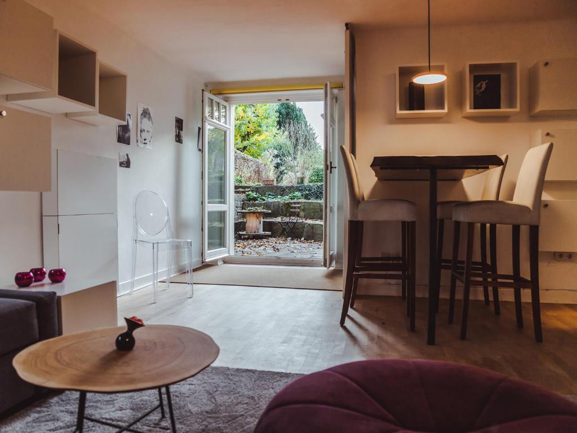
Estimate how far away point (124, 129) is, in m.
3.623
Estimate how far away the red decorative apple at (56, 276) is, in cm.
205.1
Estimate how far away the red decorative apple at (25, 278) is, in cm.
196.2
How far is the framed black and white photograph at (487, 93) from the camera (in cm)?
338.5
